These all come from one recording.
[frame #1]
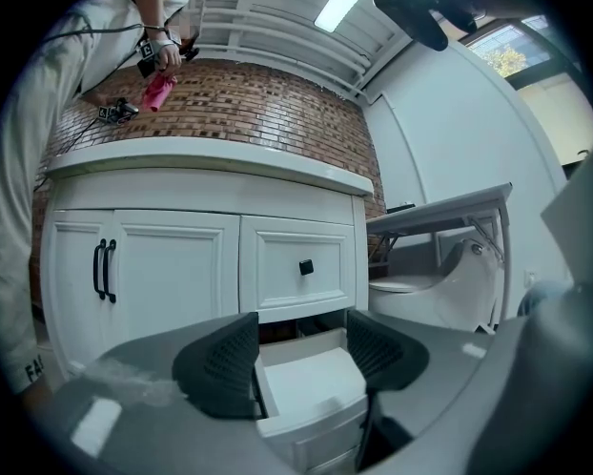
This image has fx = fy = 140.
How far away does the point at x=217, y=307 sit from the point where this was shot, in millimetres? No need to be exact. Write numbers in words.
two hundred forty millimetres
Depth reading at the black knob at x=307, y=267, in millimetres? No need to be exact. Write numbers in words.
three hundred three millimetres
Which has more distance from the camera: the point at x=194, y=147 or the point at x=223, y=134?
the point at x=223, y=134
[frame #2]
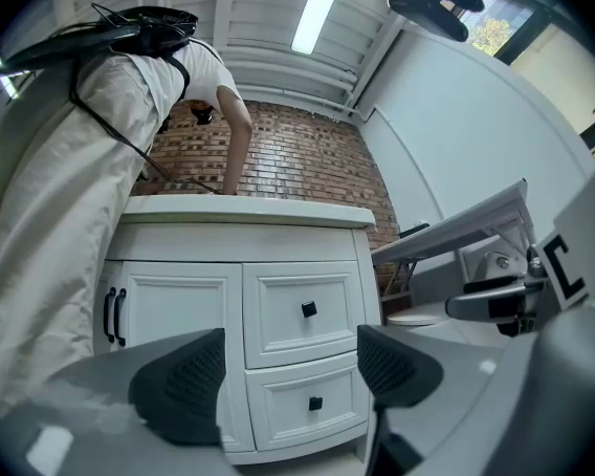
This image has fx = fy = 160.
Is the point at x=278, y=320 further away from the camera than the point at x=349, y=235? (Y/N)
N
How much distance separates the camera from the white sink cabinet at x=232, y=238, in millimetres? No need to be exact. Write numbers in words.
three hundred forty millimetres
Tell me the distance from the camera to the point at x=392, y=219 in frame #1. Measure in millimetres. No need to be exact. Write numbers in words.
five hundred fifty-four millimetres
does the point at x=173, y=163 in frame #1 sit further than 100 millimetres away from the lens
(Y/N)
Y
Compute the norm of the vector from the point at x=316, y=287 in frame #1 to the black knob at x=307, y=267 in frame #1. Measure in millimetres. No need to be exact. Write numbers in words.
sixty-one millimetres
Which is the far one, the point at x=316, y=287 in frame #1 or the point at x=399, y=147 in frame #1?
the point at x=399, y=147 in frame #1
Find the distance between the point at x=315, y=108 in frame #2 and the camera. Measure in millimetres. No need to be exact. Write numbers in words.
one thousand five hundred eleven millimetres
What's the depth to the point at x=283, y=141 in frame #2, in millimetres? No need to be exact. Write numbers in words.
one thousand one hundred sixty-nine millimetres
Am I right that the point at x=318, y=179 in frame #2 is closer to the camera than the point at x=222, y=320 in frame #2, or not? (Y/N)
N
